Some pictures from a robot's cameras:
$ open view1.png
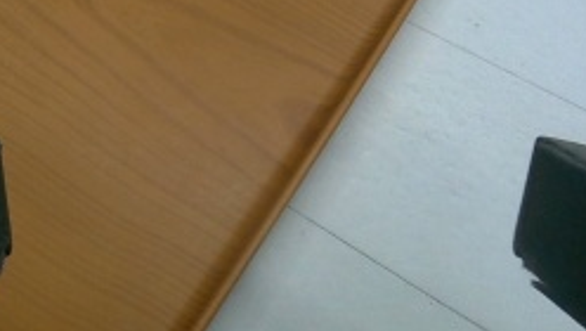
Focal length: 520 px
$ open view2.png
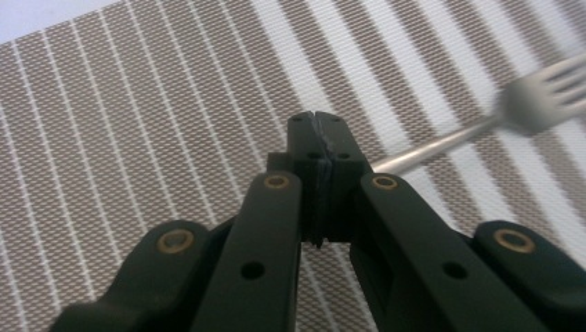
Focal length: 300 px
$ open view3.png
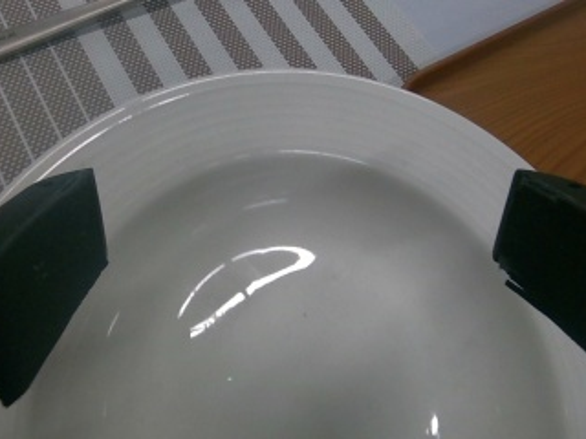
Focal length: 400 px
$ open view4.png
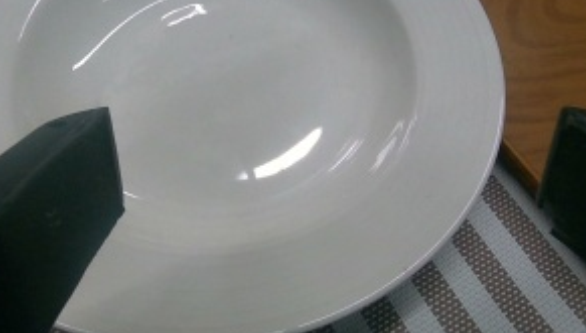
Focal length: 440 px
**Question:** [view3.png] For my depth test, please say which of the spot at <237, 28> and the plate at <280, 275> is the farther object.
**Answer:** the spot at <237, 28>

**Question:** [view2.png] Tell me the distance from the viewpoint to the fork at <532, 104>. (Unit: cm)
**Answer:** roughly 12.0 cm

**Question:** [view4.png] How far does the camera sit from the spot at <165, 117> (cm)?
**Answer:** roughly 18.0 cm

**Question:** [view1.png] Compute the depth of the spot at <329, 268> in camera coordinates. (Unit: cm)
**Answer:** roughly 17.3 cm

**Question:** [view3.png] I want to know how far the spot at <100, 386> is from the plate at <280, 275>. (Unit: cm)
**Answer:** roughly 6.9 cm

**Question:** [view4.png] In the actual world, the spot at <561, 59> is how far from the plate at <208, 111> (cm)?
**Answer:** roughly 16.8 cm

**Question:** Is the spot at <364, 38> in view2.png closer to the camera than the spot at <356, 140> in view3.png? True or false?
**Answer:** true

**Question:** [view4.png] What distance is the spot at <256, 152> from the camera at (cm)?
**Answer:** roughly 17.5 cm

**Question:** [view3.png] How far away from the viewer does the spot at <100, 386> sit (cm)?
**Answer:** roughly 12.1 cm

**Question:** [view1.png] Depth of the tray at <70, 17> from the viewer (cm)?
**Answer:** roughly 18.7 cm

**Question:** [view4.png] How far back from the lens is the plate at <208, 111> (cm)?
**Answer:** roughly 18.2 cm

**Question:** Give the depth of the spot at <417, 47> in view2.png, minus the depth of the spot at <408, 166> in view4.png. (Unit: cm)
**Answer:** -2.7 cm

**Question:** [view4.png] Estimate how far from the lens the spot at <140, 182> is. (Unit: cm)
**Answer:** roughly 16.7 cm

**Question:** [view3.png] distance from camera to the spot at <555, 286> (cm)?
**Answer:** roughly 7.5 cm

